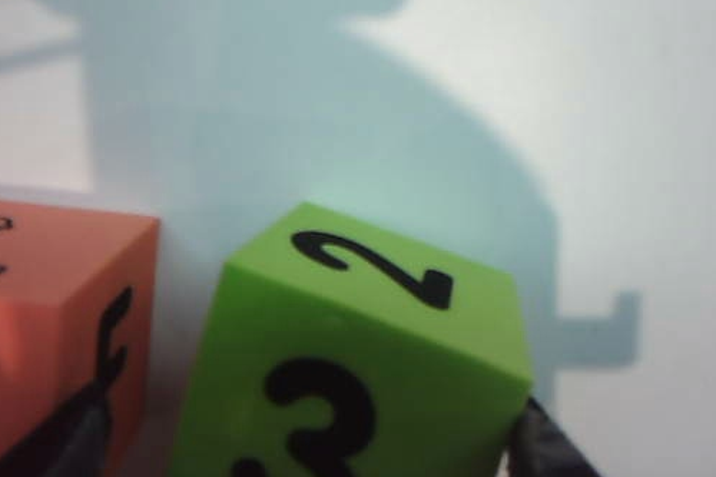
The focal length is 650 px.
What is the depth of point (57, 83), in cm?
14.3
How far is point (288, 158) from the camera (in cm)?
14.7
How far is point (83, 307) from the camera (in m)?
0.10
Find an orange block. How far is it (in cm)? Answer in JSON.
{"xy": [6, 341], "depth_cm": 9.4}
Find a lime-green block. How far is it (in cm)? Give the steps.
Location: (350, 378)
Endpoints: (204, 336), (509, 429)
Span in the image = √((509 - 204)² + (429 - 336)²) = 319 px
Real span ≈ 4.7 cm
Distance from the camera = focal length × real span / span in the image = 650 × 4.7 / 319 = 9.6 cm
